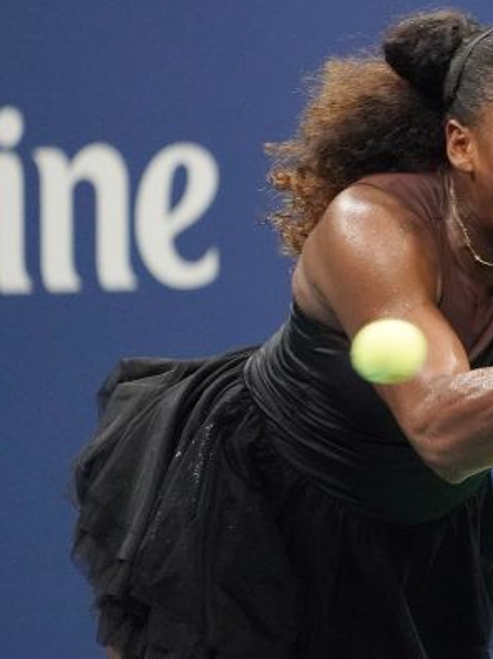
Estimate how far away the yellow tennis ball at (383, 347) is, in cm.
1179.2
